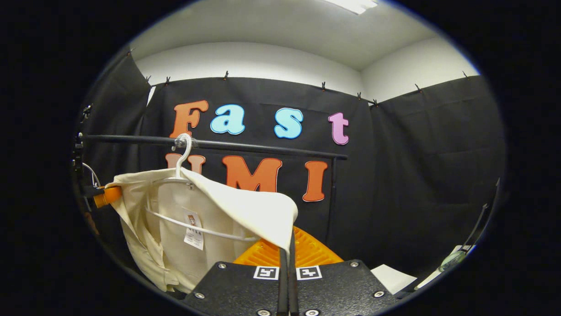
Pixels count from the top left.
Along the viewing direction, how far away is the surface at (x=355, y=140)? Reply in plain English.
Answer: Looks like 1.123 m.
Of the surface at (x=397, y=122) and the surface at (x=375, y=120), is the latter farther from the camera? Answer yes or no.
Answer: Yes.
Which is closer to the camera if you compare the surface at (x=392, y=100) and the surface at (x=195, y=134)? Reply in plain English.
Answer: The surface at (x=195, y=134).
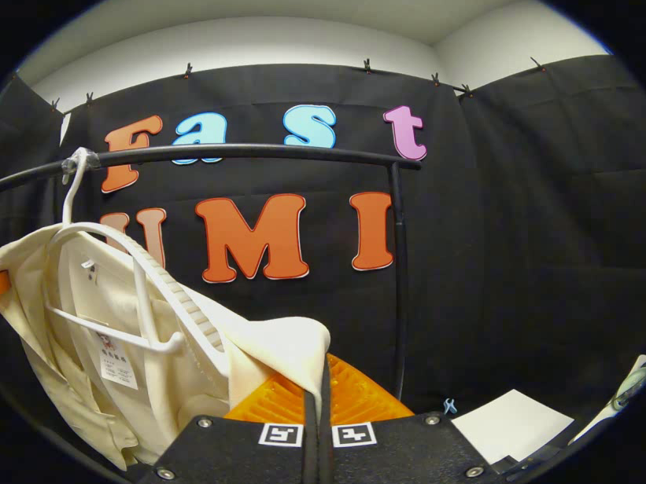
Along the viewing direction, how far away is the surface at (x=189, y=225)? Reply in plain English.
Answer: Looks like 0.784 m.
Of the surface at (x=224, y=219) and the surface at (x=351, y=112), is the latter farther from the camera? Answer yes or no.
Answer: Yes.
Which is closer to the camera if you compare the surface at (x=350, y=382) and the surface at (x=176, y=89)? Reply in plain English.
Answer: The surface at (x=350, y=382).
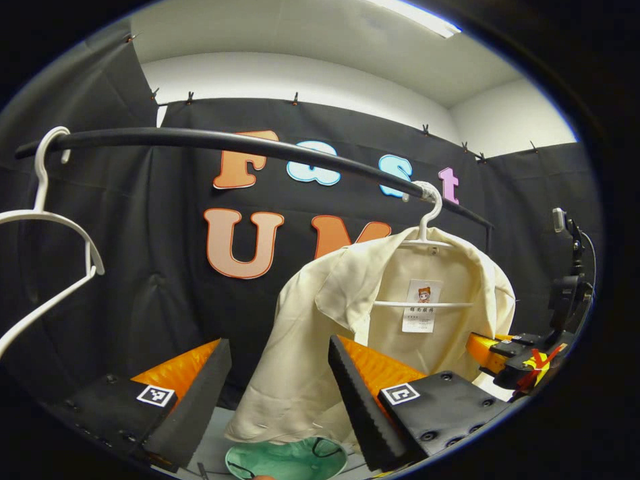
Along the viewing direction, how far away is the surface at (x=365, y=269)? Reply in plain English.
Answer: Looks like 0.286 m.
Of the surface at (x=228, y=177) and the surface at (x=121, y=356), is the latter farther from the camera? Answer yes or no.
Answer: No.
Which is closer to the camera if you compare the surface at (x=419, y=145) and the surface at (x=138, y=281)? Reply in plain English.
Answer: The surface at (x=138, y=281).
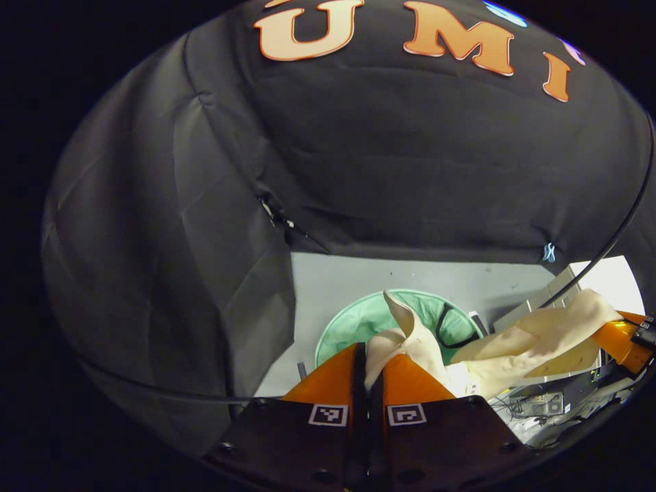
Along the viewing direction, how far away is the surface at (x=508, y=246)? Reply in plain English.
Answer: Looks like 0.803 m.
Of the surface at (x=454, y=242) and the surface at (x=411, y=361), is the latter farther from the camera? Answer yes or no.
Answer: No.
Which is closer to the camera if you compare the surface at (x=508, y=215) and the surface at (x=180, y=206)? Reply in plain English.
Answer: The surface at (x=180, y=206).
